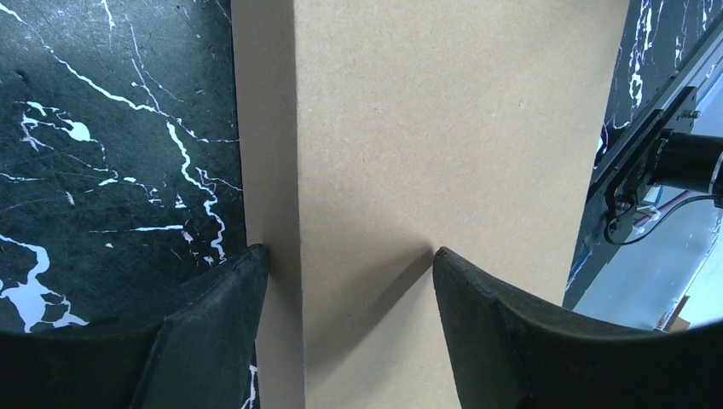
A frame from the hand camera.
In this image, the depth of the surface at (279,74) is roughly 10.7 cm.
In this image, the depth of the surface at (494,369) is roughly 8.4 cm.
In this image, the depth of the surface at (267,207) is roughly 13.1 cm.
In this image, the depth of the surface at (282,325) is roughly 13.8 cm.
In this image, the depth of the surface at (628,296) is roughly 55.6 cm.
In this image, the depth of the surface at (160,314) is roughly 7.7 cm.
